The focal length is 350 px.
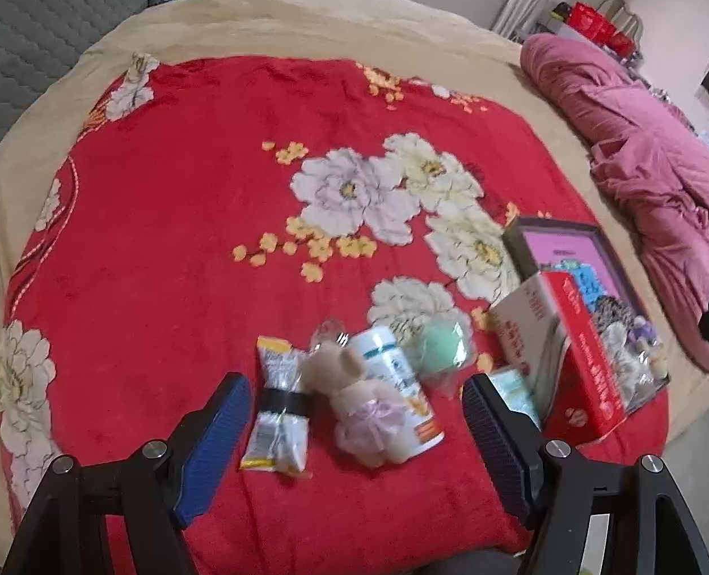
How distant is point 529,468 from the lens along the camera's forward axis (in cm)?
6.7

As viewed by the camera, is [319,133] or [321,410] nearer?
[321,410]

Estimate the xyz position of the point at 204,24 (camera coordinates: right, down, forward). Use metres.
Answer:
(-0.378, -0.656, 0.629)

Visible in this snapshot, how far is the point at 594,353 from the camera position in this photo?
282 mm

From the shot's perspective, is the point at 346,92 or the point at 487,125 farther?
the point at 487,125

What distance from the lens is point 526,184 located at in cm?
55.4

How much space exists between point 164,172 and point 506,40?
183.0 centimetres

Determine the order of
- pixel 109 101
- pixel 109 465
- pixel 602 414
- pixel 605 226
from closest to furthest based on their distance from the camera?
pixel 109 465 → pixel 602 414 → pixel 109 101 → pixel 605 226

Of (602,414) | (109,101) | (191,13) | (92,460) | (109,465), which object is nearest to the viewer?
(109,465)

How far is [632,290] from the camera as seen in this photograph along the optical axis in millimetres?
445

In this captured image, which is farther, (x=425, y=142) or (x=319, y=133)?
(x=425, y=142)

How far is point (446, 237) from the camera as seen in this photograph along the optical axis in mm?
418

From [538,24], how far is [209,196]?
11.226 feet

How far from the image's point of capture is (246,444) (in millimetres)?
242

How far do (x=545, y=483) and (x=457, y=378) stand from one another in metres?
0.264

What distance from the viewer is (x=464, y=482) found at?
263mm

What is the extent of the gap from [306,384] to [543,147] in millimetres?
708

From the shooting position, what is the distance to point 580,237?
1.669 feet

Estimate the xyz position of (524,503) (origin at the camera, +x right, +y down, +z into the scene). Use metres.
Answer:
(0.038, 0.049, 0.062)

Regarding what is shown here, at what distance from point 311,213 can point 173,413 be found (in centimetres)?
25.7

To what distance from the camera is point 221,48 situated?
1.838 feet

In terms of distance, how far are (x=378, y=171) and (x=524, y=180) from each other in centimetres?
29.6

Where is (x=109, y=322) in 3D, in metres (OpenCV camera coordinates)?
(-0.220, 0.031, 0.257)
